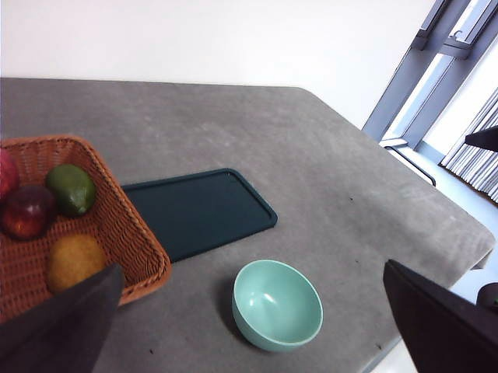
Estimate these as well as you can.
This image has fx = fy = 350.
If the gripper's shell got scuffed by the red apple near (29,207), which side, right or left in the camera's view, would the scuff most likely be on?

Left

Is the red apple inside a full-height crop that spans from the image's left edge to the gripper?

Yes

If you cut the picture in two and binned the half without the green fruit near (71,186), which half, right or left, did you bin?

Right

